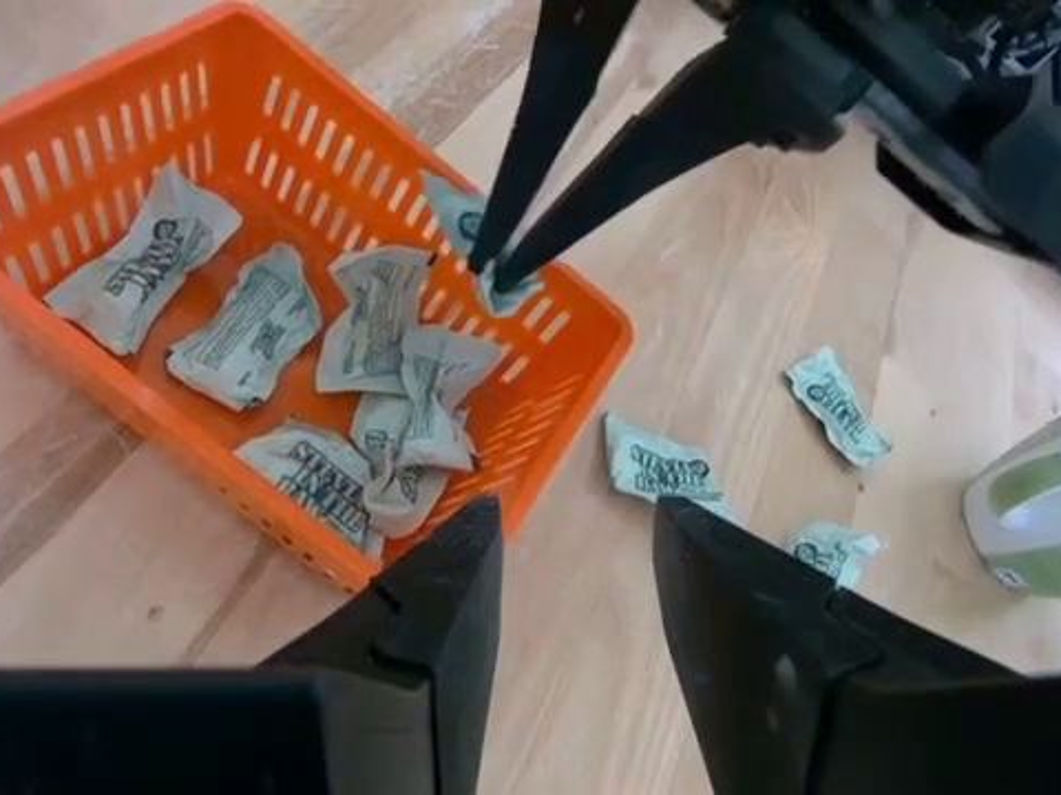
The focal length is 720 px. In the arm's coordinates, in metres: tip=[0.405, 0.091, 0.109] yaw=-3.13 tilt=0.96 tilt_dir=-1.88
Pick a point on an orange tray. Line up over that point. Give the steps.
Orange tray: pixel (215, 98)
Where the gripper would land: (374, 662)
Error right in the picture ≈ -0.075 m
Error up in the picture ≈ 0.150 m
Picture right, in the arm's axes = (cos(yaw), sin(yaw)) = (cos(-3.13), sin(-3.13)) = (-1.000, -0.012)
Picture up, in the arm's axes = (-sin(yaw), cos(yaw)) = (0.012, -1.000)
Move = error right * picture right + error up * picture up = -0.075 * (-1.000, -0.012) + 0.150 * (0.012, -1.000) = (0.077, -0.149) m
Target = tip + move = (0.405, 0.091) + (0.077, -0.149) = (0.482, -0.058) m
Length of the move = sqrt(0.077^2 + (-0.149)^2) = 0.168 m
Lined up to begin with (within 0.02 m)? 0.168 >= 0.02, so no
